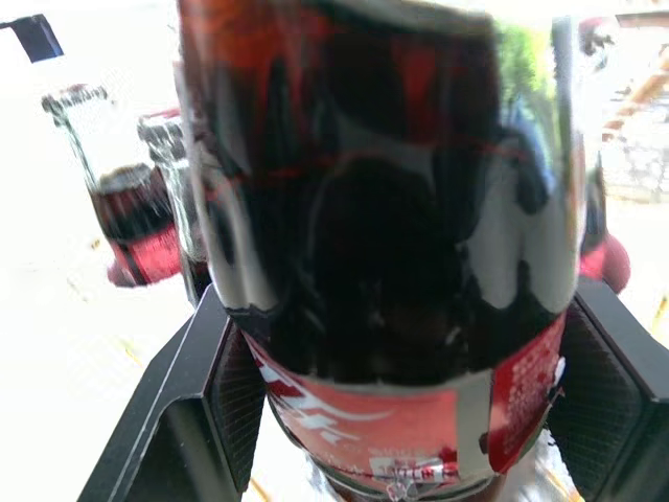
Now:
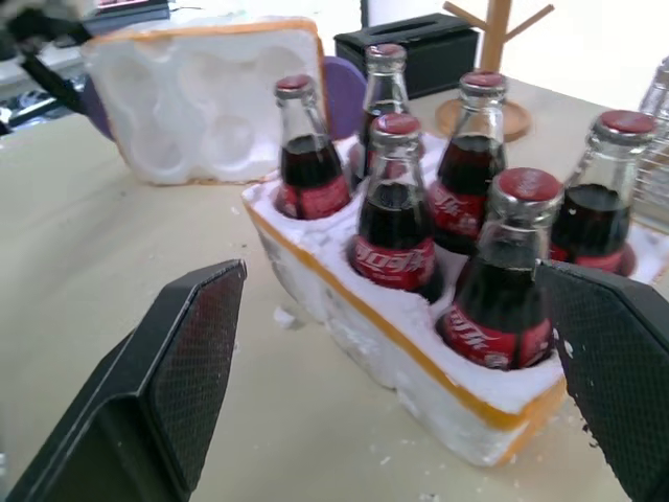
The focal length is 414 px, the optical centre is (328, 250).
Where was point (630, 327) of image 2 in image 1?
on the gripper
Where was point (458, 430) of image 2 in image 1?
out of view
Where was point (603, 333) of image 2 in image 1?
on the gripper
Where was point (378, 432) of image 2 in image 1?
out of view
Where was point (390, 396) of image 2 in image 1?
out of view
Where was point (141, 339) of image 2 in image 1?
on the gripper
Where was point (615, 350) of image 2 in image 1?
on the gripper
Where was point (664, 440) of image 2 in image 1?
on the gripper
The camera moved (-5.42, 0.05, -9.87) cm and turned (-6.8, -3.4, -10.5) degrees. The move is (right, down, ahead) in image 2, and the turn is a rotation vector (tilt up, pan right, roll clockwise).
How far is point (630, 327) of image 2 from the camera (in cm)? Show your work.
Same point in image 1: it moves with the camera, so can't triangulate
Depth by eye ≈ 6.8 cm
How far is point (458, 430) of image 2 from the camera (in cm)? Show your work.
Same point in image 1: out of view, so can't triangulate
Depth by eye ≈ 22.0 cm
